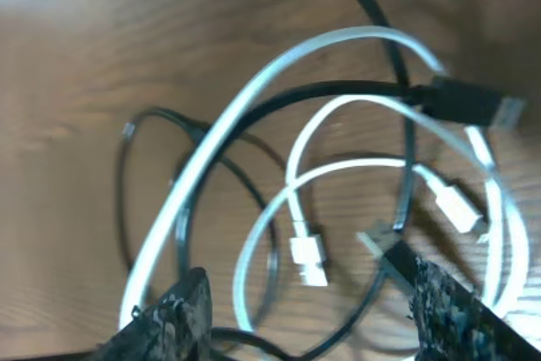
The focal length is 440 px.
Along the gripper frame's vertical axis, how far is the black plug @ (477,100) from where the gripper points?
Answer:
Up: 23mm.
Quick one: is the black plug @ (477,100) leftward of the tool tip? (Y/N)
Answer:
N.
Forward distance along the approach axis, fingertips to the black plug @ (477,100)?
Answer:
85mm.
